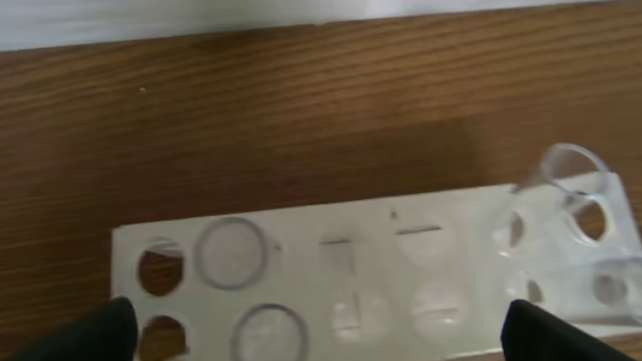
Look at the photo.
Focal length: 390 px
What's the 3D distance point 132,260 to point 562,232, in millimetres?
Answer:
approximately 150 mm
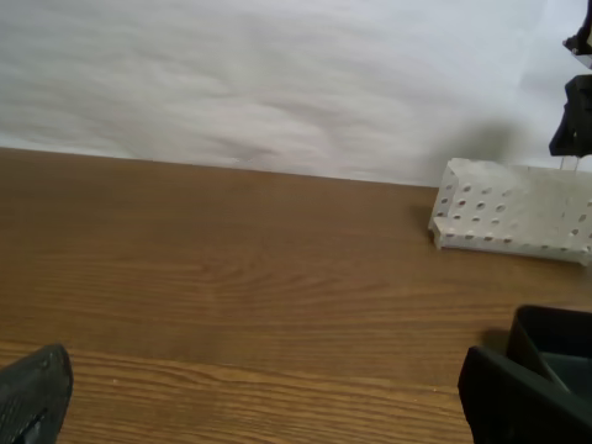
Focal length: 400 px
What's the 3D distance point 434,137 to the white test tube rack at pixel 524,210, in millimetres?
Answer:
approximately 187 mm
